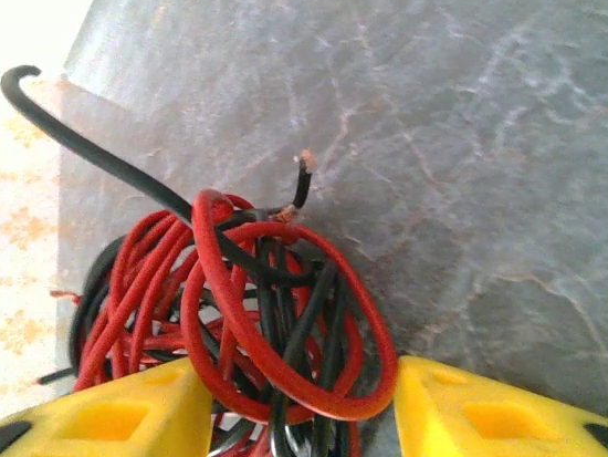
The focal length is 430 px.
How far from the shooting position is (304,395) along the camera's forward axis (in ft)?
0.25

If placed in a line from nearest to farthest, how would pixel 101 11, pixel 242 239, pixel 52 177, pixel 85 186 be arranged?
pixel 242 239 → pixel 101 11 → pixel 85 186 → pixel 52 177

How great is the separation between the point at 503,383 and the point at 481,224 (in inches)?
1.25

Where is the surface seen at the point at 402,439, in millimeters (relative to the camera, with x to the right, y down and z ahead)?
(20, 43, 90)

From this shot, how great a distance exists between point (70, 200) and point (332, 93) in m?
0.44

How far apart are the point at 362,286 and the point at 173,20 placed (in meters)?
0.20

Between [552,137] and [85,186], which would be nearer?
[552,137]

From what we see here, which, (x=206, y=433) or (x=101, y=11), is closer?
(x=206, y=433)

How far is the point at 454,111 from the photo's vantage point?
94 millimetres

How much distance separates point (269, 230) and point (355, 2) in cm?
7.0

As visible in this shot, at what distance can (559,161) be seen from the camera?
0.254 ft

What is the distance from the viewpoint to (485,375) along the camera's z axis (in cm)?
8.9

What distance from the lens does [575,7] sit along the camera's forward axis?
75mm

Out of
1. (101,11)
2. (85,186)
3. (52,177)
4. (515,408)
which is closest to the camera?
(515,408)

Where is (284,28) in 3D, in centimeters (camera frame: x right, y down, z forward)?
(-0.7, -7.0, 14.8)

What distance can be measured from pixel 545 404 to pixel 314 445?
0.05 m

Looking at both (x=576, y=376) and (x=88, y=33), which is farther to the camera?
(x=88, y=33)

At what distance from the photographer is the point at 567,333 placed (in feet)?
0.25

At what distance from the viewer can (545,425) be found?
65mm

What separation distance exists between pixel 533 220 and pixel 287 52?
100 mm

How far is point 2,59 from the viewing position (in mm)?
582

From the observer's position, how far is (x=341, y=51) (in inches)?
4.91

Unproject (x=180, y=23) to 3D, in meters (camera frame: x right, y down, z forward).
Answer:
(-0.066, -0.110, 0.227)
